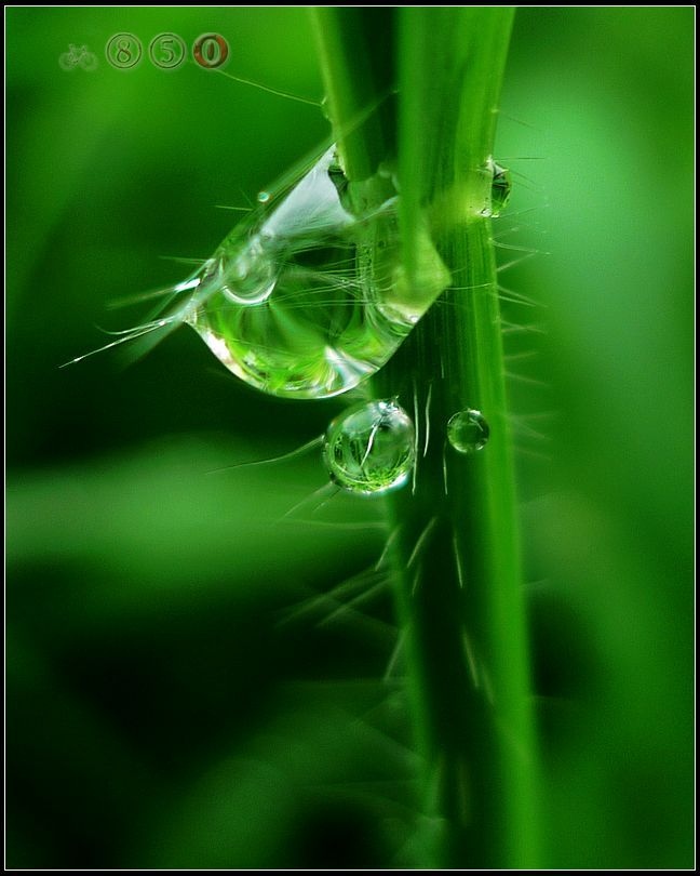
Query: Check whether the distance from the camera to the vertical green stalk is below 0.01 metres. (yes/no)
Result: no
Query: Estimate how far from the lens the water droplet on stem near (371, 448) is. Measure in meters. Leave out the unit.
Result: 0.023
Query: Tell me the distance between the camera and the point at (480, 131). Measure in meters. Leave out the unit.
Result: 0.021
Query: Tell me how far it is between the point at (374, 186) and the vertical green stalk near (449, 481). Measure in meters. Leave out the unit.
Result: 0.006
